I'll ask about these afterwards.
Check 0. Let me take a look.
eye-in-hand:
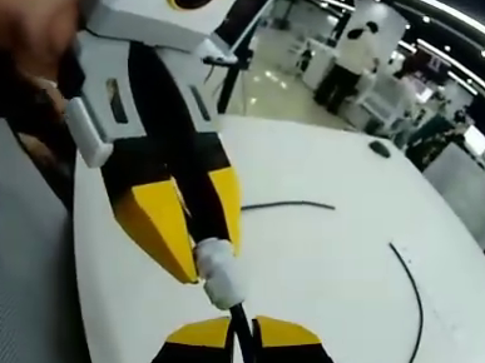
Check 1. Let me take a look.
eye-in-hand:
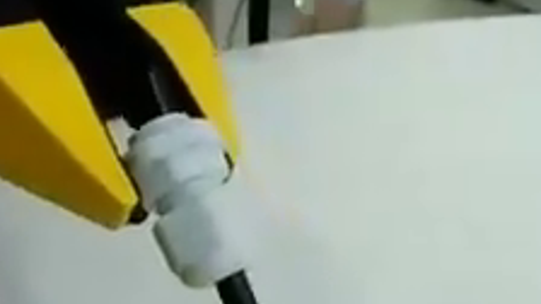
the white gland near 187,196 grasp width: 15 millimeters
